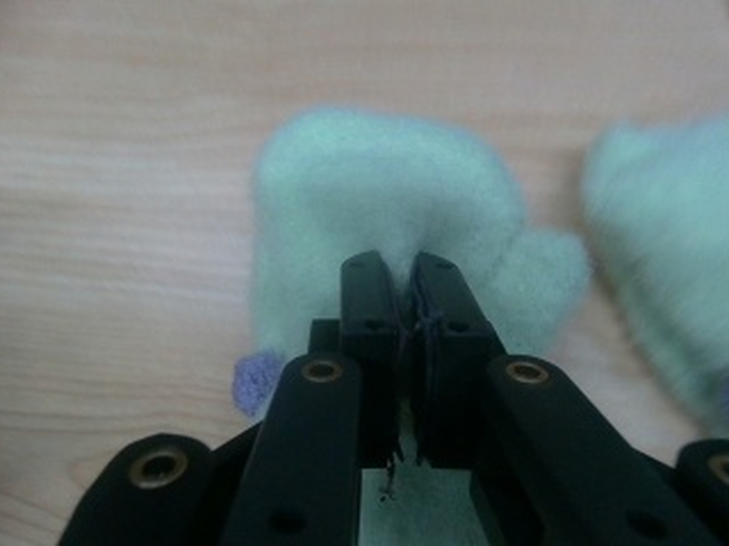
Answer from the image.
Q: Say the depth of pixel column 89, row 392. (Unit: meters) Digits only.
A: 0.135
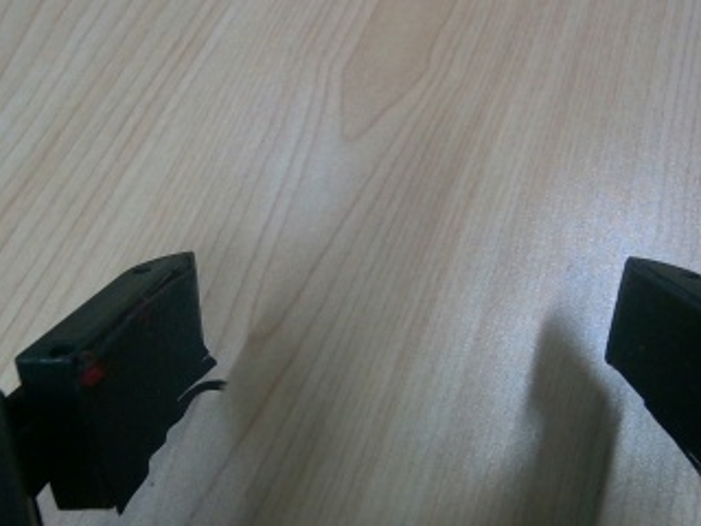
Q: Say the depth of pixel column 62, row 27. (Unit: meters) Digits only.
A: 0.153
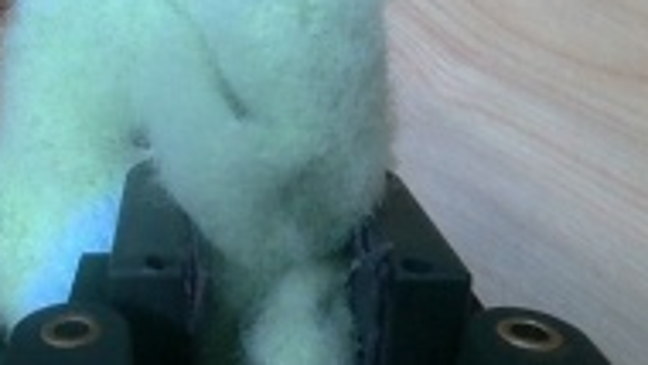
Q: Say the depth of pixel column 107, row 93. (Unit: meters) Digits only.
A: 0.084
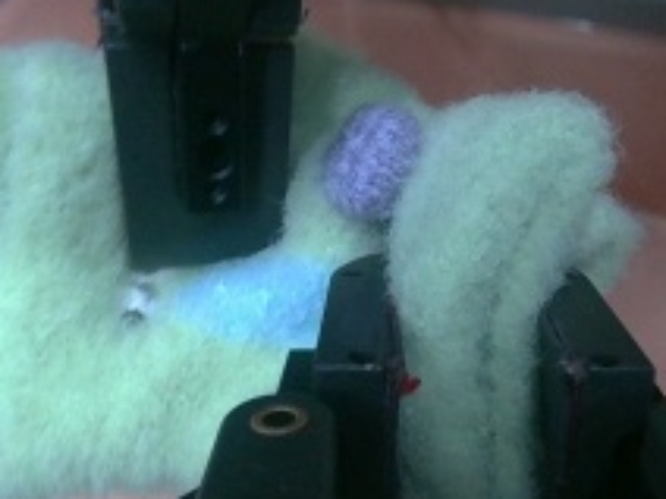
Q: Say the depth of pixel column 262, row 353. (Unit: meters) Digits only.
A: 0.095
